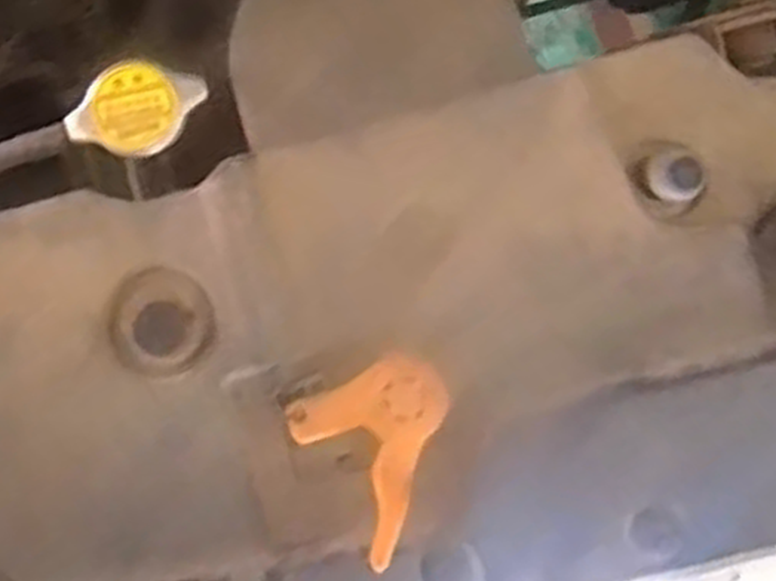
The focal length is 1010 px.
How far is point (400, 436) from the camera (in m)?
0.408
